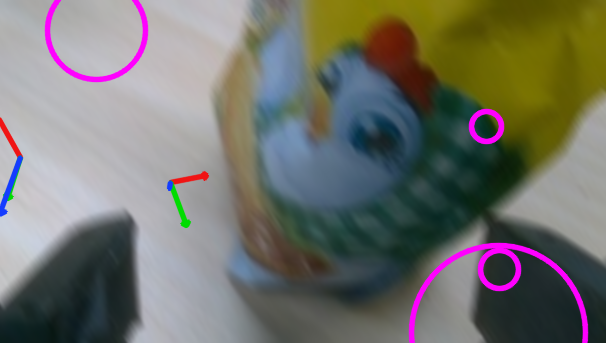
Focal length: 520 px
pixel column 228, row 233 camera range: 17.6 centimeters
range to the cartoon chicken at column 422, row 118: 9.1 centimeters
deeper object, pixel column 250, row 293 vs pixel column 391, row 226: pixel column 250, row 293
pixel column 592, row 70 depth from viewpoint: 8.0 centimeters
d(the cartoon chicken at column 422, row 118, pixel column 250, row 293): 9.3 centimeters
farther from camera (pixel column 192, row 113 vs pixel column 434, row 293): pixel column 192, row 113
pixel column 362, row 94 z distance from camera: 9.4 centimeters
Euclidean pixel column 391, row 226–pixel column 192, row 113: 12.2 centimeters
